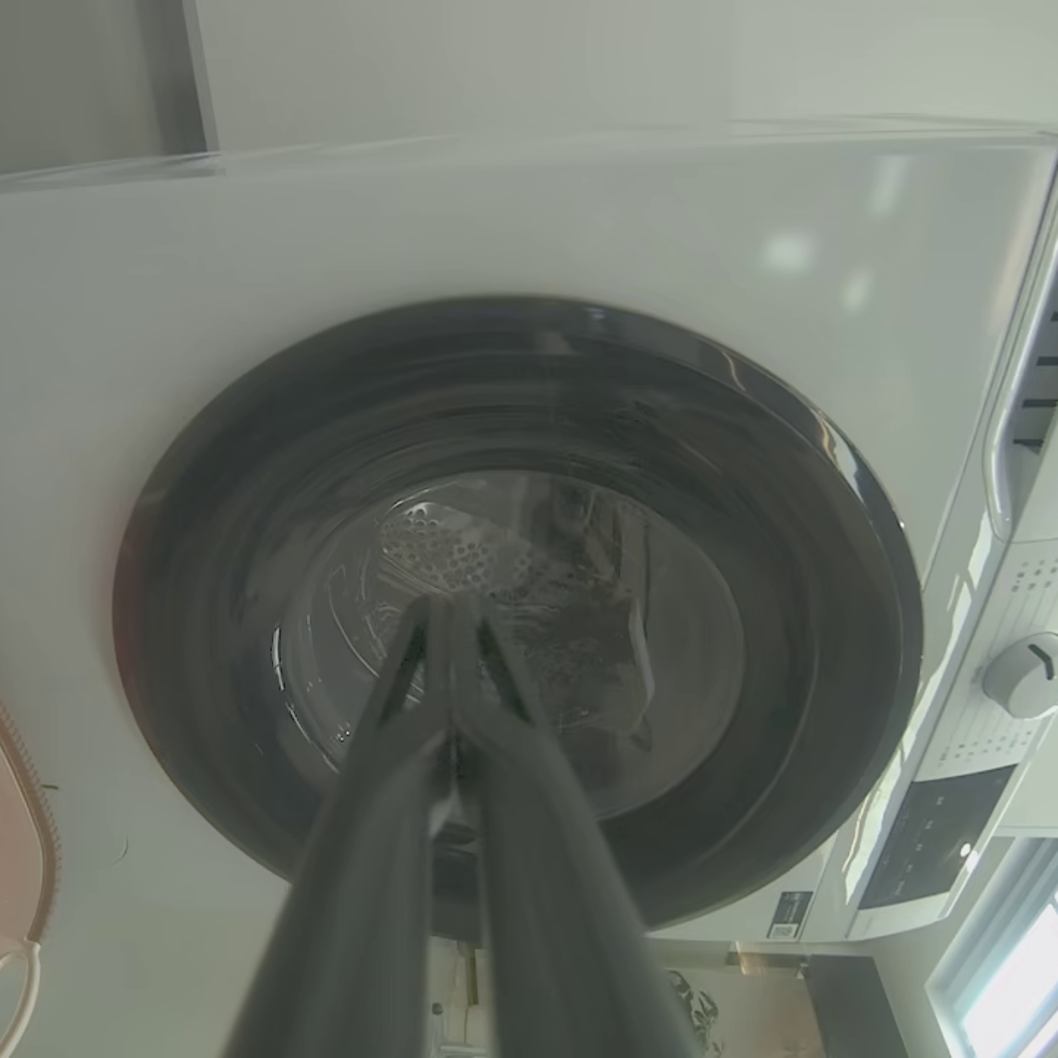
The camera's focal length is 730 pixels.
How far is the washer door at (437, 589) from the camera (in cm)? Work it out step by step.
Real size ≈ 44.8 cm
Edges: (122, 546), (914, 655)
Size in pixels = sqrt((914 - 122)^2 + (655 - 546)^2) = 799 px
Distance from the camera = focal length * real size / size in pixels = 730 * 44.8 / 799 = 40.9 cm
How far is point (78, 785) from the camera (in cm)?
59.8
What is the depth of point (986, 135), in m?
0.316
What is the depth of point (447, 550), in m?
0.463
